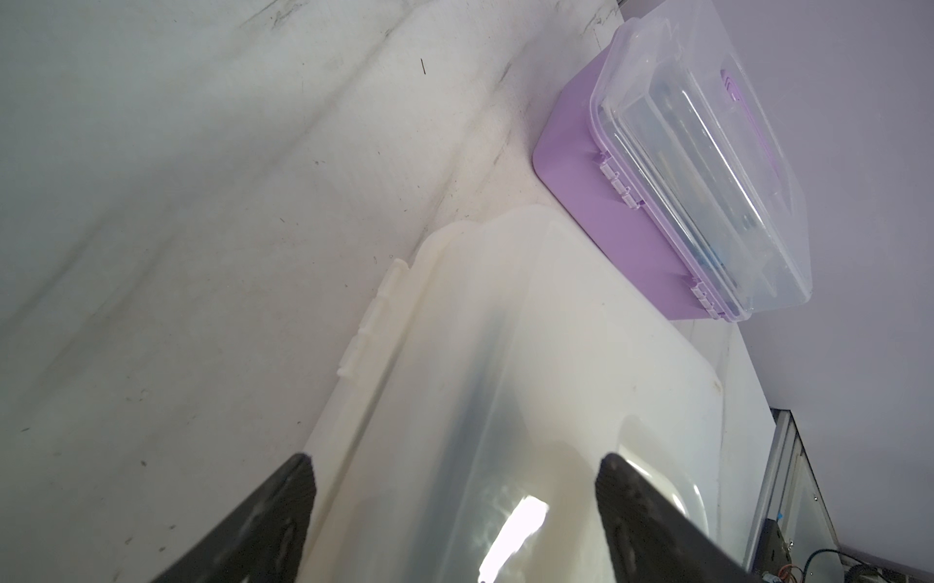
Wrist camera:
- To get the tool pointing straight at the purple toolbox near column 572, row 192, which way do I go and by how much?
(1) left by 10.1 centimeters, down by 2.7 centimeters (2) right by 10.1 centimeters, up by 2.7 centimeters (3) left by 10.1 centimeters, up by 2.7 centimeters (4) right by 10.1 centimeters, down by 2.7 centimeters
- (2) right by 10.1 centimeters, up by 2.7 centimeters
- From the tips of the fingers, how far forward along the approach axis is the purple toolbox near column 572, row 192?
(1) 23.8 centimeters (2) 13.3 centimeters (3) 7.4 centimeters (4) 42.6 centimeters
- (1) 23.8 centimeters
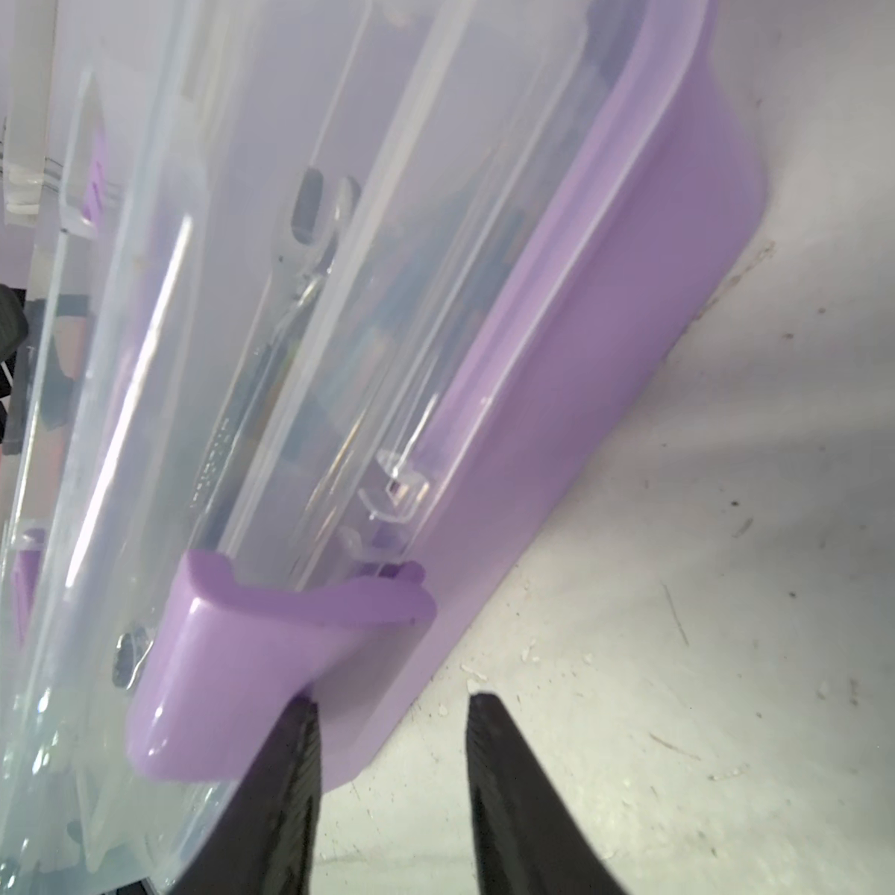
- To get the tool pointing straight at the purple latch near column 284, row 642, which way do I go and by how much?
(1) left by 1.8 centimeters, up by 2.1 centimeters (2) left by 1.8 centimeters, down by 2.1 centimeters
- (1) left by 1.8 centimeters, up by 2.1 centimeters
